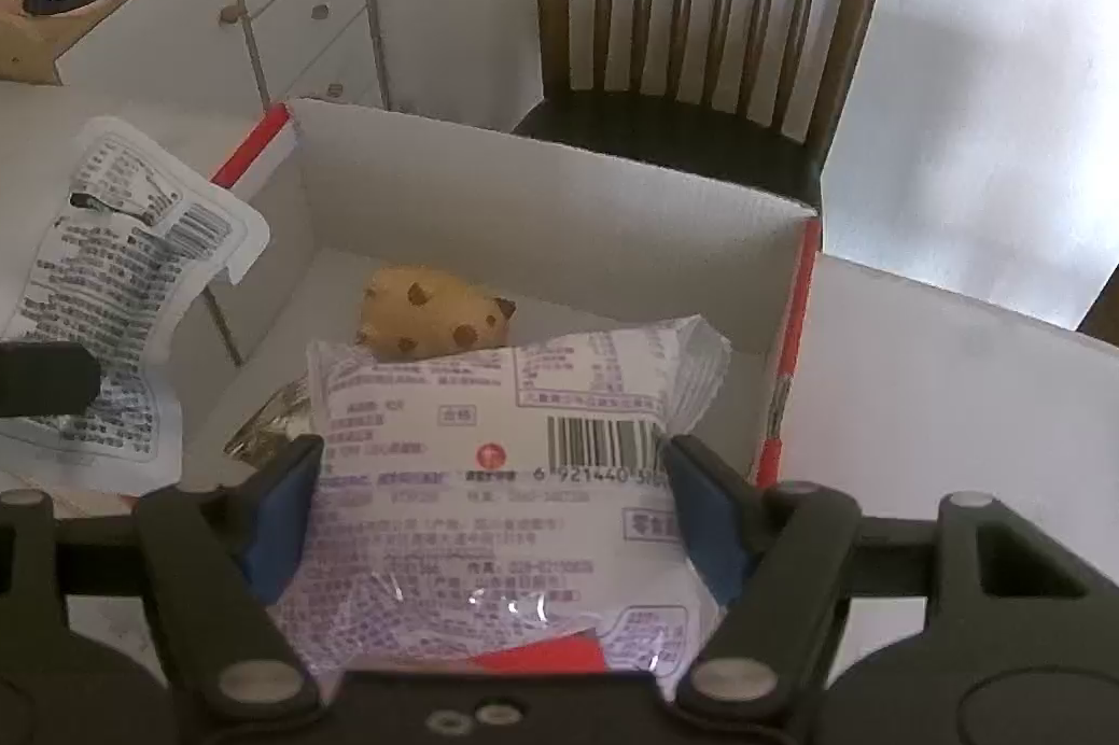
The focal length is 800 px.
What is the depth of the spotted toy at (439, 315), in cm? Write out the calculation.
Actual size ≈ 7.7 cm
Opposite edges: (360, 311), (512, 319)
Size in pixels = √((512 − 360)² + (319 − 311)²) = 152 px
Distance from the camera = focal length × actual size / size in pixels = 800 × 7.7 / 152 = 40.5 cm
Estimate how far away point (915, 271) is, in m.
1.24
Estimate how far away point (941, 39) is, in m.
0.95
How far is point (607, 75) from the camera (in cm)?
114.1
